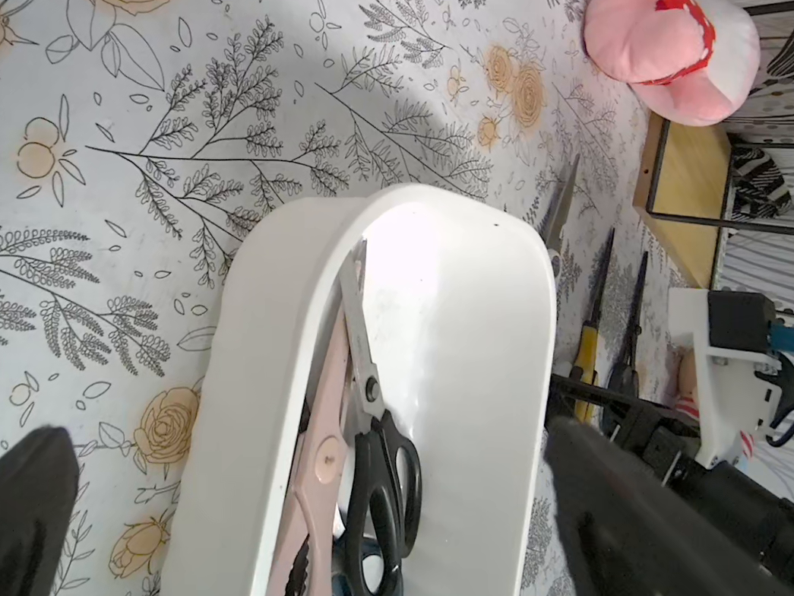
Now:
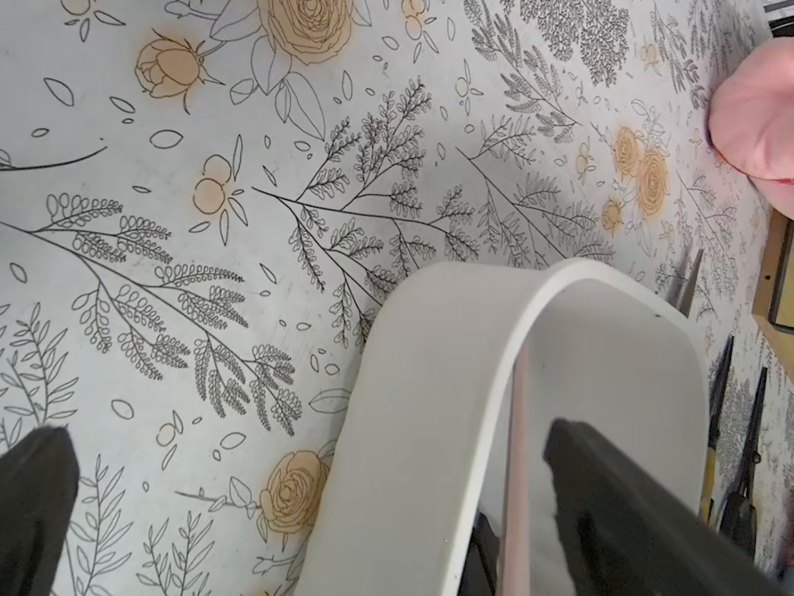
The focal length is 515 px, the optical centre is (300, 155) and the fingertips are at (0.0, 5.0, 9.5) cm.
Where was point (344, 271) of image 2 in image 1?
[202, 217]
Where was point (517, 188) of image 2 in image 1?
[385, 116]
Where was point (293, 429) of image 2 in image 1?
[163, 370]
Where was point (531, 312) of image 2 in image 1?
[346, 242]
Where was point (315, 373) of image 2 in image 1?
[181, 316]
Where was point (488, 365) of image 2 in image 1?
[305, 298]
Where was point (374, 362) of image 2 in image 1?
[233, 299]
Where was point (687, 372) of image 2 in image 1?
[533, 272]
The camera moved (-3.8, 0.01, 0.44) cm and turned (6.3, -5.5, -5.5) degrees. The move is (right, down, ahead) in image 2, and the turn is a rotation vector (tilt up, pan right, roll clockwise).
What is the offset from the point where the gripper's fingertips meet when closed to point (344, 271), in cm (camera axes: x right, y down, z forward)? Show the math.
Match in image 1: (202, 217)
Lens distortion: small
With the camera's turn undone = (202, 217) rotated by (-6.3, 5.5, 5.5) degrees = (243, 267)
Shift in x = 243 − 344 = -101 px
Pixels from centre = 243 − 300 = -57 px
Depth = (focal length × move right − pixels from centre × move ahead) ÷ shift = (515 × (-3.8) − (-57) × 0.44) ÷ (-101) = (-1957 − (-25.08)) ÷ (-101) = -1931.92 ÷ (-101) = 19.1 cm
Right of the camera ≈ 1.6 cm
Down from the camera ≈ 4.0 cm
Offset = (right, down, depth) − fingertips = (1.6, 4.0, 19.1) − (0.0, 5.0, 9.5) = (1.6, -1.0, 9.6) cm
Between the fingers? no
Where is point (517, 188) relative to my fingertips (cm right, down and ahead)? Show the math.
Match in image 1: (385, 116)
Lens distortion: small
With the camera's turn undone = (385, 116) rotated by (-6.3, 5.5, 5.5) degrees = (437, 183)
Shift in x = 437 − 517 = -80 px
Pixels from centre = 437 − 300 = 137 px
Depth = (focal length × move right − pixels from centre × move ahead) ÷ shift = (515 × (-3.8) − 137 × 0.44) ÷ (-80) = (-1957 − 60.28) ÷ (-80) = -2017.28 ÷ (-80) = 25.2 cm
Right of the camera = (x − centre x) × depth ÷ focal length = (517 − 300) × 25.2 ÷ 515 = 10.6 cm
Down from the camera = (y − centre y) × depth ÷ focal length = (188 − 155) × 25.2 ÷ 515 = 1.6 cm
Offset = (right, down, depth) − fingertips = (10.6, 1.6, 25.2) − (0.0, 5.0, 9.5) = (10.6, -3.4, 15.7) cm
Between the fingers? no
